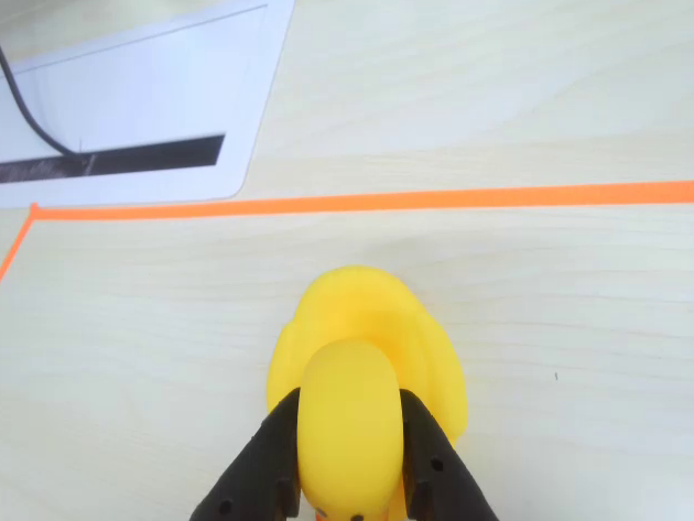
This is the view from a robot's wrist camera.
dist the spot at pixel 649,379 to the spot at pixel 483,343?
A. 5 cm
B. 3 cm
A
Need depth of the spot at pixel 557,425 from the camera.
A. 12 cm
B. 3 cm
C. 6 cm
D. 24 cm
A
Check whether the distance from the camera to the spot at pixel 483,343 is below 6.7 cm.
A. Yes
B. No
B
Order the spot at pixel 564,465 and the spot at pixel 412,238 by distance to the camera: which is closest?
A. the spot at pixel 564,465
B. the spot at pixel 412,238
A
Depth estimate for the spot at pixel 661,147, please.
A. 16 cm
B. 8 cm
A
